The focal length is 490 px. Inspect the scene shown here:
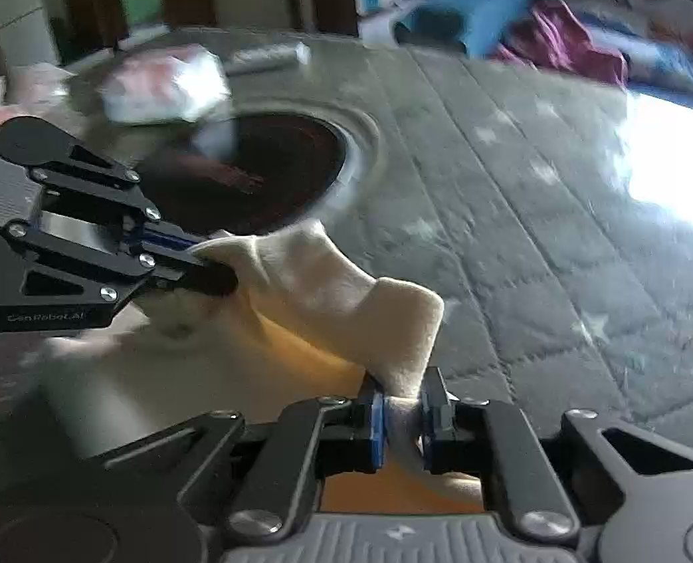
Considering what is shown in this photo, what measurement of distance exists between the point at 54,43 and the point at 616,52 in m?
4.249

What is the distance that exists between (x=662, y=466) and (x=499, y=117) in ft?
1.364

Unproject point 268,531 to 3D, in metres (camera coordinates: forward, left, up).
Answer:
(0.057, 0.011, -0.032)

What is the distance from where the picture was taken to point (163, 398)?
0.229 metres

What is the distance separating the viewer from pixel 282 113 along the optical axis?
486 millimetres

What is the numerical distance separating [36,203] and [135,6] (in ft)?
13.785

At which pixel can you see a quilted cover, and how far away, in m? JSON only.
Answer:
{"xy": [600, 264], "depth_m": 0.277}

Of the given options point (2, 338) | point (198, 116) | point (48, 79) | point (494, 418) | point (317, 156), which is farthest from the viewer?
point (48, 79)

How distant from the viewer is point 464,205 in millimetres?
336

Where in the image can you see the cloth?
[333, 291]

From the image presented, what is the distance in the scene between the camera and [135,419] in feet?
0.724

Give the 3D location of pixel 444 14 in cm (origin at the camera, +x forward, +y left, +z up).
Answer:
(116.3, -24.7, 71.5)

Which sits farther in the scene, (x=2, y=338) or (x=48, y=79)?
(x=48, y=79)

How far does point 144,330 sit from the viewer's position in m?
0.263

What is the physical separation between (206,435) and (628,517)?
0.071 meters

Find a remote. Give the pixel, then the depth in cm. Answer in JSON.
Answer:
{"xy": [266, 56], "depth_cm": 58.8}

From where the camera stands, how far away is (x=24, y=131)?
0.211 m

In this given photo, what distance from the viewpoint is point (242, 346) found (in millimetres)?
234

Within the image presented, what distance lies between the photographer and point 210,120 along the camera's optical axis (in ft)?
1.638

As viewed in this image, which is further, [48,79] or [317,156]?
[48,79]
